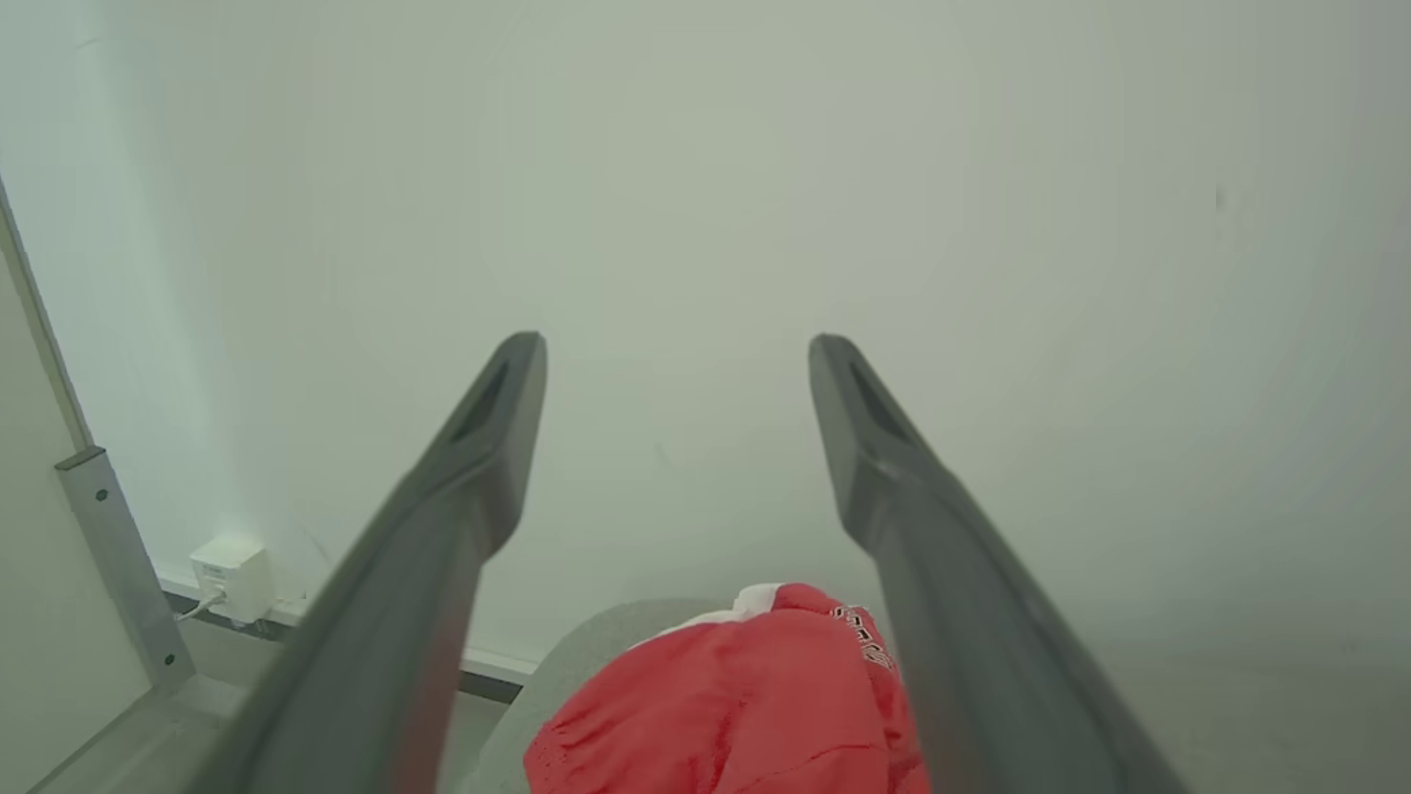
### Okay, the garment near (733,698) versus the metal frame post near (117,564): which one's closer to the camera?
The garment is in front.

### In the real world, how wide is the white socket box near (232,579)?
Approximately 8.3 cm.

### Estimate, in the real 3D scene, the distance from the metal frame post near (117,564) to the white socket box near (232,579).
Estimated: 12.6 cm.

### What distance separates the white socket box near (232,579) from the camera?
About 77.1 cm.

